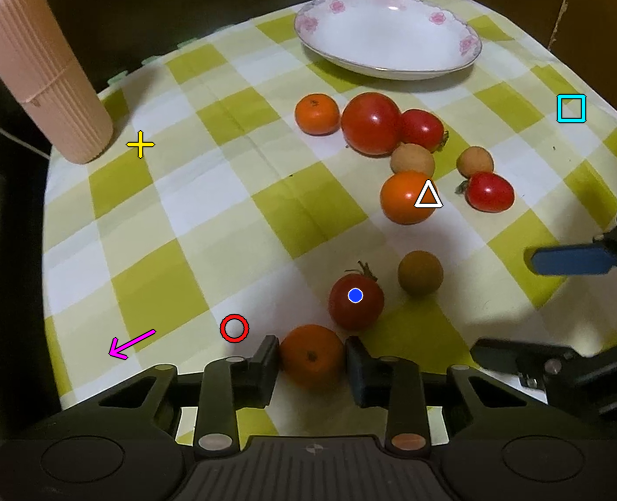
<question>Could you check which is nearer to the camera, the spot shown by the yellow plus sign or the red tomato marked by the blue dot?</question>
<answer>the red tomato marked by the blue dot</answer>
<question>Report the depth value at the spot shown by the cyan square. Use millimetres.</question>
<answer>approximately 241 millimetres</answer>
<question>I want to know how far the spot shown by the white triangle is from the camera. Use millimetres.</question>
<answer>approximately 180 millimetres</answer>
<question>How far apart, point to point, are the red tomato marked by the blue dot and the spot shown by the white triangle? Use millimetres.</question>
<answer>approximately 76 millimetres</answer>
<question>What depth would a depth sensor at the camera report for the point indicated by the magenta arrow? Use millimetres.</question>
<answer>approximately 168 millimetres</answer>
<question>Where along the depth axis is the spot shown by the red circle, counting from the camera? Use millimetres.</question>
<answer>approximately 174 millimetres</answer>
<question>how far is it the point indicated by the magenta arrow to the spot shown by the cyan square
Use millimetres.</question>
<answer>approximately 463 millimetres</answer>
